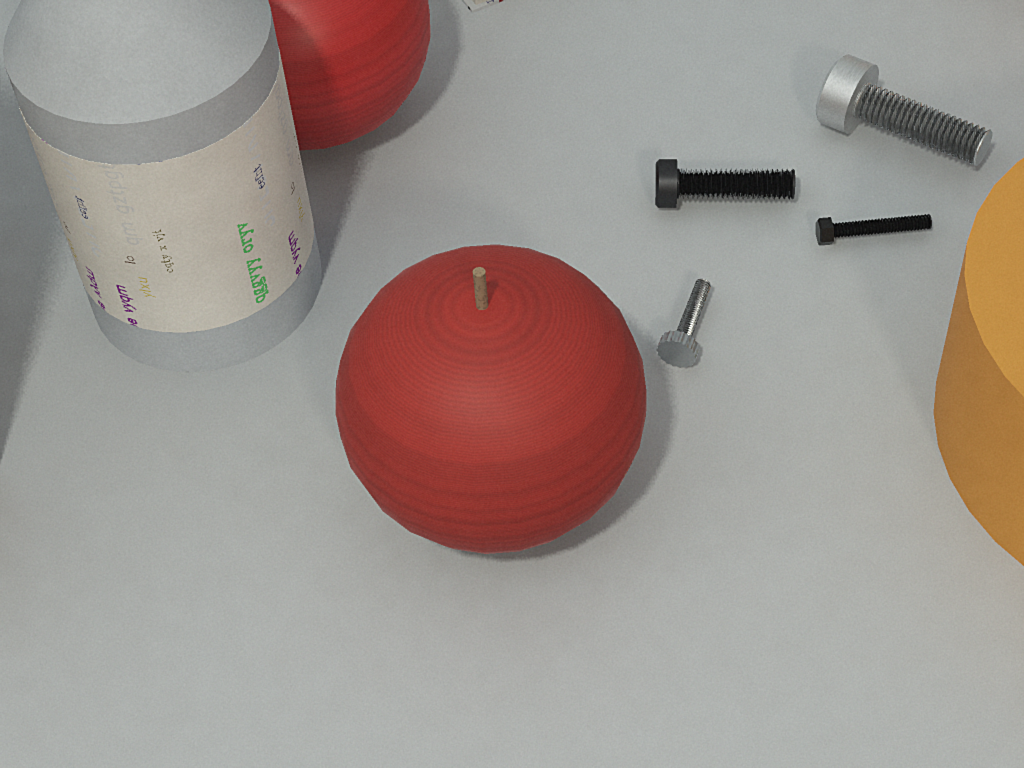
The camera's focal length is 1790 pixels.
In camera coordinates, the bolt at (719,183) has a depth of 17.8in.
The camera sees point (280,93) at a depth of 15.6in.
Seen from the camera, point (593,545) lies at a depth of 15.6in.
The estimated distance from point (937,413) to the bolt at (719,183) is 3.3in.
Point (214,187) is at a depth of 15.3in.
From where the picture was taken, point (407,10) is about 17.5in away.
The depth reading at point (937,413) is 16.1in.
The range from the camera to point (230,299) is 16.4in.
